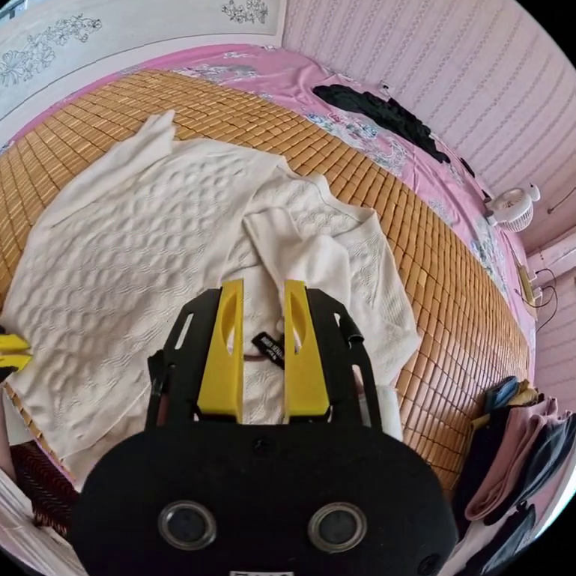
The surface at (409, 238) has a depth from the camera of 44.7cm.
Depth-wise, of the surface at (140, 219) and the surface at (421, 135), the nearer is the surface at (140, 219).
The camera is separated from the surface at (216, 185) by 32.5cm.
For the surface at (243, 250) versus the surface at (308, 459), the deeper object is the surface at (243, 250).
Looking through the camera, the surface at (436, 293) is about 41.7cm away.
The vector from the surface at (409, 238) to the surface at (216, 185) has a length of 43.3cm.
